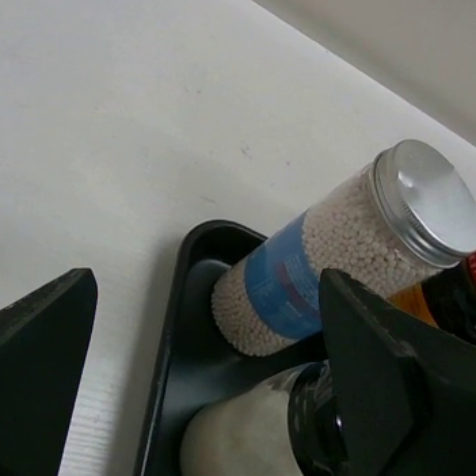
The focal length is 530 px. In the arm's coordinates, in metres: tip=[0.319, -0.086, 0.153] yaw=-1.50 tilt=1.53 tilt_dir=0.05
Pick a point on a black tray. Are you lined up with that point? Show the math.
Black tray: at (200, 370)
Where the gripper would land if lowered straight down: (46, 410)
Gap right in the image ≈ 0.081 m
Gap up in the image ≈ 0.035 m
Image right, in the arm's axes = (cos(yaw), sin(yaw)) = (cos(-1.50), sin(-1.50)) = (0.071, -0.997)
Image up, in the arm's axes = (-sin(yaw), cos(yaw)) = (0.997, 0.071)
Move = gap right * image right + gap up * image up = 0.081 * (0.071, -0.997) + 0.035 * (0.997, 0.071) = (0.041, -0.078) m
Goal = tip + move = (0.319, -0.086) + (0.041, -0.078) = (0.360, -0.164) m
Length of the move = sqrt(0.041^2 + (-0.078)^2) = 0.088 m
Lined up (within 0.02 m)? 0.088 >= 0.02, so no
